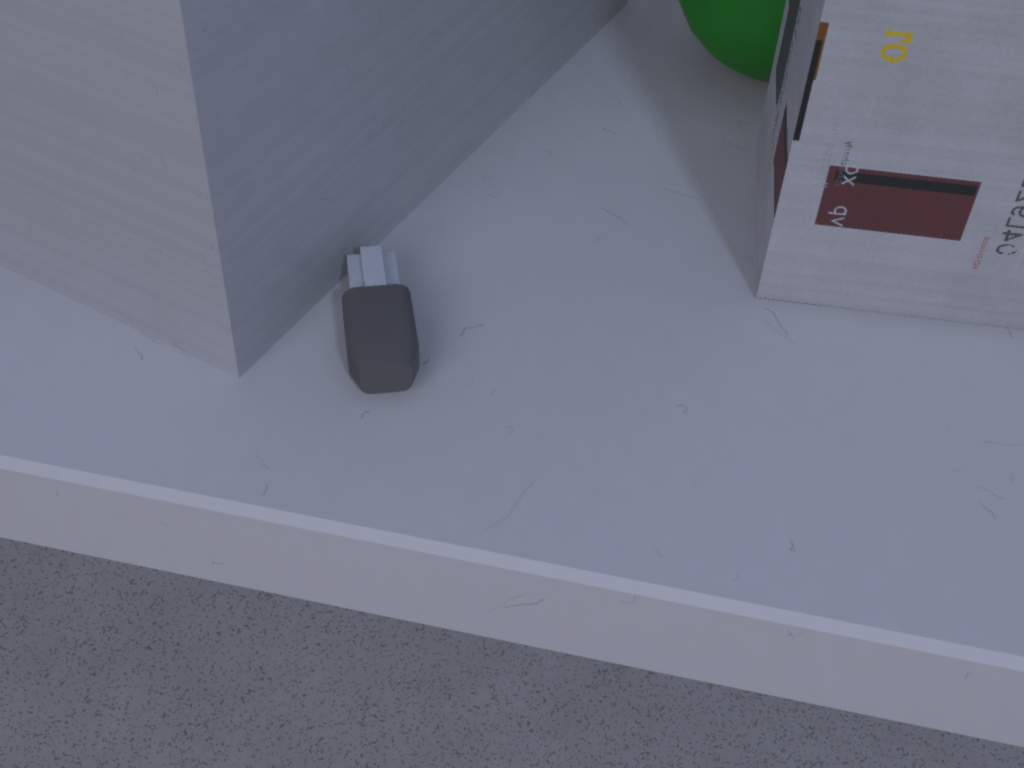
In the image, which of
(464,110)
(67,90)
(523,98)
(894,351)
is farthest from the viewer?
(523,98)

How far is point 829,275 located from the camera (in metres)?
0.314

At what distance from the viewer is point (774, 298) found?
322mm

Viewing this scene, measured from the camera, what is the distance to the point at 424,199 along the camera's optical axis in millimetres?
346

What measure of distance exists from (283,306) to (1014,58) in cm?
16.7

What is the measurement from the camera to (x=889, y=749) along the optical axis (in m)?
1.033

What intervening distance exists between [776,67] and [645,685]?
0.796 meters

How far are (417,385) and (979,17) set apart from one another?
142 millimetres

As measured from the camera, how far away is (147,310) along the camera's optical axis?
0.981 feet

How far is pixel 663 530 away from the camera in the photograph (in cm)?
27.1

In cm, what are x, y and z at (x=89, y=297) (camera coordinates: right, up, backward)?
(-10.0, 2.0, -30.9)

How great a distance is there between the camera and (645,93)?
0.385 meters

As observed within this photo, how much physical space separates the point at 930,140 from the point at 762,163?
0.067 metres

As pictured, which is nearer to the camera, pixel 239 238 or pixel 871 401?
pixel 239 238

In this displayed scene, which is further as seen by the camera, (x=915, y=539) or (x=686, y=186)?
(x=686, y=186)

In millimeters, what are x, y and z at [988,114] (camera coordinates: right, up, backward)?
(101, 57, -278)

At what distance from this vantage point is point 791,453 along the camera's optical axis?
288mm
